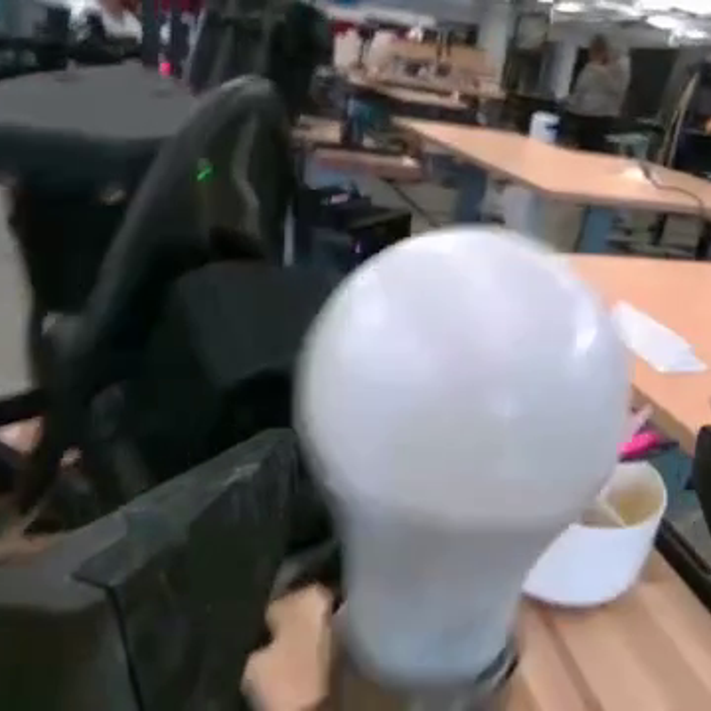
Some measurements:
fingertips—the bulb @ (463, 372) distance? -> Approximately 19 millimeters.
